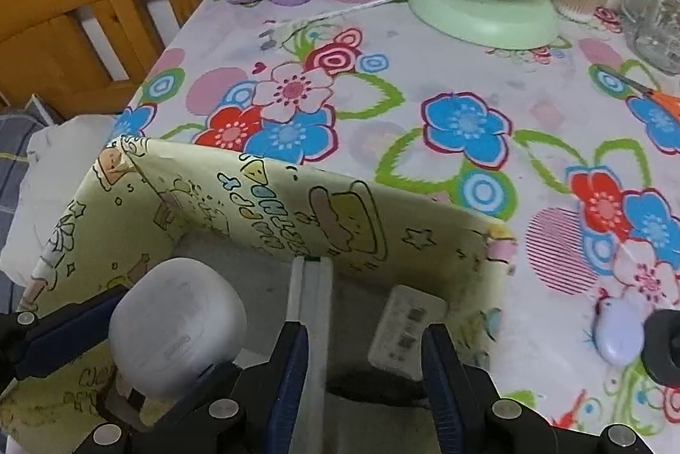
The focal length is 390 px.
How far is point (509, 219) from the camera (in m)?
0.249
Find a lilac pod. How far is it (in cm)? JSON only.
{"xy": [618, 336], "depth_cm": 20.0}
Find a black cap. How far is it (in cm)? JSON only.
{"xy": [678, 348], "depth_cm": 18.6}
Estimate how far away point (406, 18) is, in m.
0.362
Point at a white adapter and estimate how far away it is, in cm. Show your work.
Position in the image: (405, 326)
Opposite edges: (391, 373), (422, 292)
Span in pixels = √((422 - 391)² + (373 - 292)²) = 87 px
True span ≈ 3.8 cm
Depth = focal length × true span / span in pixels = 390 × 3.8 / 87 = 17.0 cm
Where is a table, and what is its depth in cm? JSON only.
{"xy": [551, 107], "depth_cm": 29.8}
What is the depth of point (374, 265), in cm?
18.3
